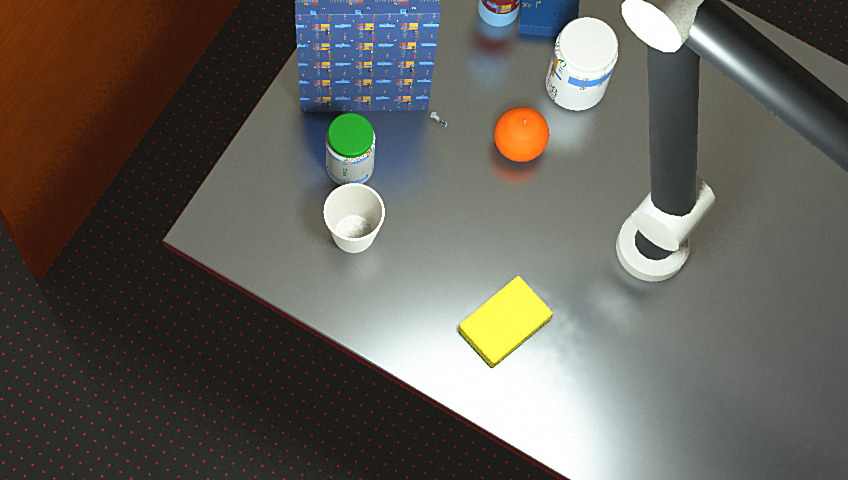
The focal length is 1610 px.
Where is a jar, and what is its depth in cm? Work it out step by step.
Pixel: (350, 149)
Endpoints: (326, 149), (374, 149)
Size in the image = 374 - 326 = 48 px
True size: about 6.6 cm
Distance = focal length * true size / size in the image = 1610 * 6.6 / 48 = 221.4 cm
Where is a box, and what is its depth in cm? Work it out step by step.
Pixel: (366, 54)
Endpoints: (298, 56), (434, 56)
Size in the image = 434 - 298 = 136 px
True size: about 18.3 cm
Distance = focal length * true size / size in the image = 1610 * 18.3 / 136 = 216.6 cm
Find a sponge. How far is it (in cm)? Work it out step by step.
Pixel: (504, 322)
Endpoints: (473, 348), (536, 295)
Size in the image = sqrt((536 - 473)^2 + (348 - 295)^2) = 82 px
True size: about 11.7 cm
Distance = focal length * true size / size in the image = 1610 * 11.7 / 82 = 229.7 cm
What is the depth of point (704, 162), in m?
2.345
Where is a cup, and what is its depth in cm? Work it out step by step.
Pixel: (354, 216)
Endpoints: (341, 186), (370, 244)
Size in the image = sqrt((370 - 341)^2 + (244 - 186)^2) = 65 px
True size: about 9.1 cm
Distance = focal length * true size / size in the image = 1610 * 9.1 / 65 = 225.4 cm
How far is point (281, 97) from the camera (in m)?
2.346
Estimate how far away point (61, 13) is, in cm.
245.8
